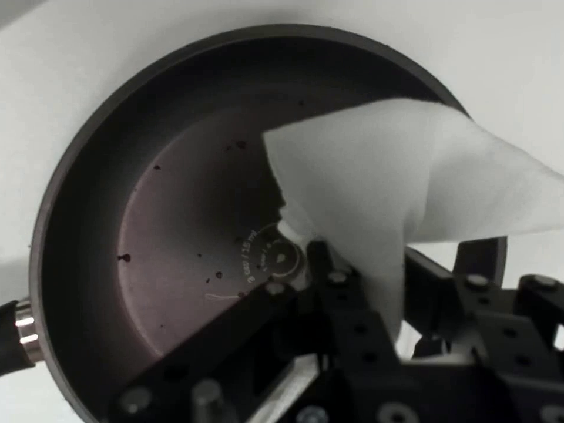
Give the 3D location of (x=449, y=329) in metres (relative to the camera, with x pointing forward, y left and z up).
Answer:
(0.102, -0.040, -0.028)

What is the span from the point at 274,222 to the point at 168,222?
78 mm

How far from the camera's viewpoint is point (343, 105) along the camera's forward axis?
0.310 m

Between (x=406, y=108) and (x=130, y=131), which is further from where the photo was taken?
(x=130, y=131)

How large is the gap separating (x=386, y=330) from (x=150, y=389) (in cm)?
5.2

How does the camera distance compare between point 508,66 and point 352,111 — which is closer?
point 352,111

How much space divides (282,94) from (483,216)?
0.177 m

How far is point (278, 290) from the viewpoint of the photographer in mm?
118

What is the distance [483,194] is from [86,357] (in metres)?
0.265

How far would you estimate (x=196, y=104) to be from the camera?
0.287 m

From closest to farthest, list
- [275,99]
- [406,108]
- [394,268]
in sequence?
[394,268] → [406,108] → [275,99]

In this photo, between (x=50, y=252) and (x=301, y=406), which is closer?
(x=301, y=406)

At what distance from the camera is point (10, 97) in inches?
10.75

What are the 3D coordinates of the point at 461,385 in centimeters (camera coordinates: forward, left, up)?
(9.1, -3.8, -3.7)

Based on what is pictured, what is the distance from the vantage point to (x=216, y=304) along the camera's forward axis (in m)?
0.330

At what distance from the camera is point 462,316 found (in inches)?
4.27

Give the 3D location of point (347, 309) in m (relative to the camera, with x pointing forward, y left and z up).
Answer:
(0.108, -0.016, -0.025)

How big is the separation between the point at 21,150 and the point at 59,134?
0.086 ft

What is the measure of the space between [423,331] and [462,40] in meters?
0.272

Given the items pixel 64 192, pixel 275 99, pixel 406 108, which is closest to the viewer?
pixel 406 108

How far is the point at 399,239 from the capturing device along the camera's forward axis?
152 millimetres

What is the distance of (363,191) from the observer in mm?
158

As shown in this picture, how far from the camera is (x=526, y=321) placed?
0.337ft
